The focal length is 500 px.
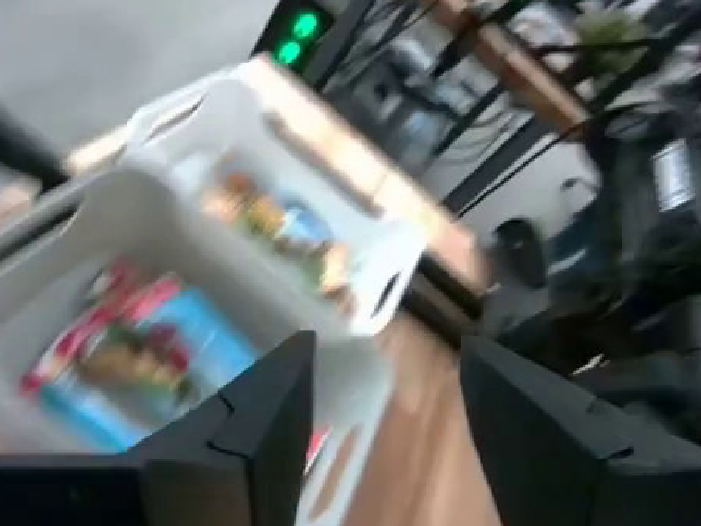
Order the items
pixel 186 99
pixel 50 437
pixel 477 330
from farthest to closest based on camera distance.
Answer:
pixel 477 330, pixel 186 99, pixel 50 437

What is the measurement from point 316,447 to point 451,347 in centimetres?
23.3

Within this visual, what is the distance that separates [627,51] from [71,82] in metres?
1.630

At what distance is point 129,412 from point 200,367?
45mm

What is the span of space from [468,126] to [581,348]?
2202mm

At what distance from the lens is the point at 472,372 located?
0.098 meters

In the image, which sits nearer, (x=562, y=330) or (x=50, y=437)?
(x=50, y=437)

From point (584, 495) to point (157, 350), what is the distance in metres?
0.252

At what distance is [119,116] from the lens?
156.9 centimetres

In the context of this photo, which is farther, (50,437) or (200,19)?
(200,19)

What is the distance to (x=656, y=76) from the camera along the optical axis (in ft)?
4.541

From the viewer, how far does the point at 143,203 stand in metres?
0.292

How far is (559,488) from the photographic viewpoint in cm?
6.6

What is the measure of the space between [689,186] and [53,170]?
448 mm

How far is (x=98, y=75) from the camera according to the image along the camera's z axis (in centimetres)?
161.6

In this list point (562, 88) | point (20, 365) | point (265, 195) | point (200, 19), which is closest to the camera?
point (20, 365)

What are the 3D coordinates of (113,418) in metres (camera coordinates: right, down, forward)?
(-0.118, 0.077, 0.247)

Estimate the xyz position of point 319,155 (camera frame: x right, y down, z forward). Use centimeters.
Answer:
(-3.2, -11.1, 52.3)

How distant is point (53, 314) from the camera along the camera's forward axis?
283 millimetres

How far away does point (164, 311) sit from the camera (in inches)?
10.98

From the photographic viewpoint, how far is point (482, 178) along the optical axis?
59.11 inches

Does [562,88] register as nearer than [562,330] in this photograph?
No

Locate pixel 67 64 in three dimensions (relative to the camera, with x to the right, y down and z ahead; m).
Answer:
(-0.886, -0.622, 1.570)
